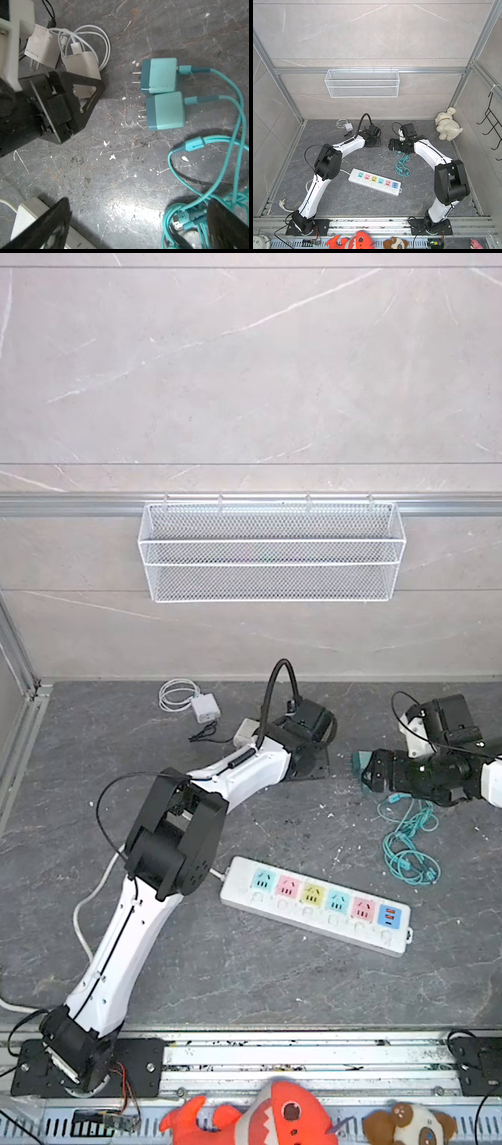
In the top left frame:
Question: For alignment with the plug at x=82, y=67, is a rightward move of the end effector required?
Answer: no

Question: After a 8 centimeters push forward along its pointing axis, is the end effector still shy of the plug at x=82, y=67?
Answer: yes

